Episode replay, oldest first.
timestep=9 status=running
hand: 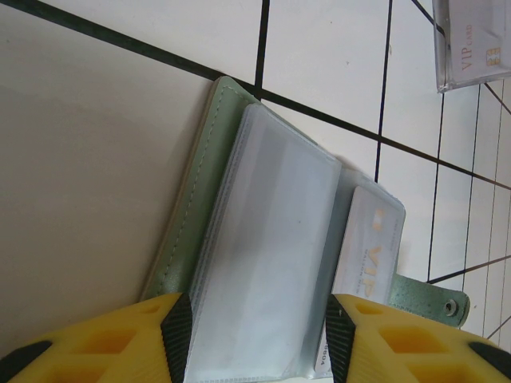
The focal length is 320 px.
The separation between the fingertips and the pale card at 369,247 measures 8.7 cm.
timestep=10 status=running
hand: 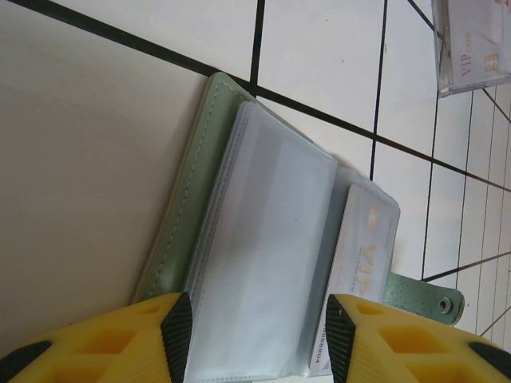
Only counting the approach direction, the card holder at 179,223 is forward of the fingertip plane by 1.6 cm.
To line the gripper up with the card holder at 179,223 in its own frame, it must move 1.9 cm up.
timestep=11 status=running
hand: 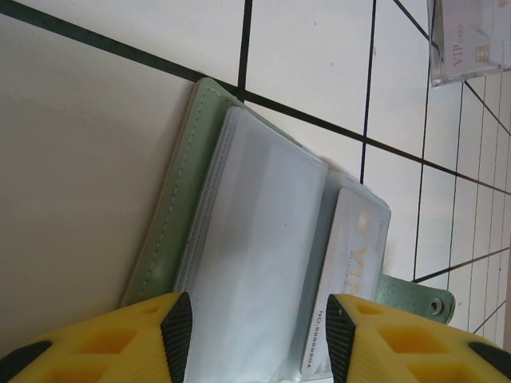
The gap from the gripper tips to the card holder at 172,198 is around 4.3 cm.
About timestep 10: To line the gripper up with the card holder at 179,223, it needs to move 2.5 cm to the left.
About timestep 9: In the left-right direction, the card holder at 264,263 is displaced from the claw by 0.2 cm to the right.
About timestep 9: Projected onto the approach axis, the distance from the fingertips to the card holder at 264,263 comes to 2.5 cm.
